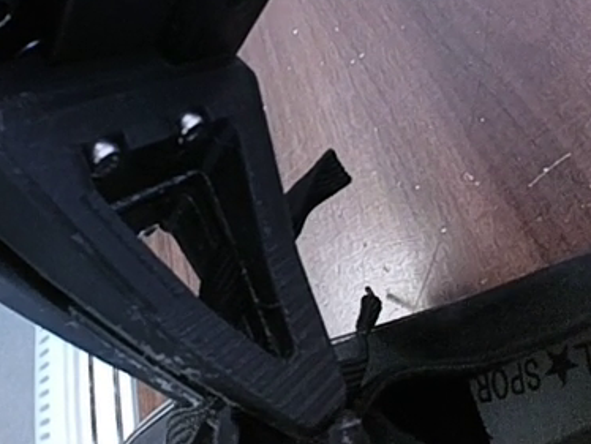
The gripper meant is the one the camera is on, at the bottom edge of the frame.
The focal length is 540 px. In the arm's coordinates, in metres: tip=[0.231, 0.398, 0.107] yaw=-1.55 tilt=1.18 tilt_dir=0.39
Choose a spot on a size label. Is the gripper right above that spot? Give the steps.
Size label: pixel (558, 391)
Where the gripper would land: (278, 433)
Gap right in the picture ≈ 0.035 m
Gap up in the picture ≈ 0.006 m
Picture right, in the arm's axes = (cos(yaw), sin(yaw)) = (cos(-1.55), sin(-1.55)) = (0.021, -1.000)
Picture up, in the arm's axes = (-sin(yaw), cos(yaw)) = (1.000, 0.021)
Move = gap right × picture right + gap up × picture up = 0.035 × (0.021, -1.000) + 0.006 × (1.000, 0.021) = (0.007, -0.035) m
Goal = tip + move = (0.231, 0.398) + (0.007, -0.035) = (0.238, 0.363) m
Distance to move = √(0.007² + (-0.035)²) = 0.036 m
Lined up (within 0.02 m)? 0.036 ≥ 0.02, so no
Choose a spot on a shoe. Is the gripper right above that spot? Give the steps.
Shoe: pixel (520, 403)
Where the gripper would land: (278, 433)
Gap right in the picture ≈ 0.024 m
Gap up in the picture ≈ 0.005 m
Picture right, in the arm's axes = (cos(yaw), sin(yaw)) = (cos(-1.55), sin(-1.55)) = (0.021, -1.000)
Picture up, in the arm's axes = (-sin(yaw), cos(yaw)) = (1.000, 0.021)
Move = gap right × picture right + gap up × picture up = 0.024 × (0.021, -1.000) + 0.005 × (1.000, 0.021) = (0.006, -0.024) m
Goal = tip + move = (0.231, 0.398) + (0.006, -0.024) = (0.237, 0.374) m
Distance to move = √(0.006² + (-0.024)²) = 0.025 m
Lined up (within 0.02 m)? 0.025 ≥ 0.02, so no
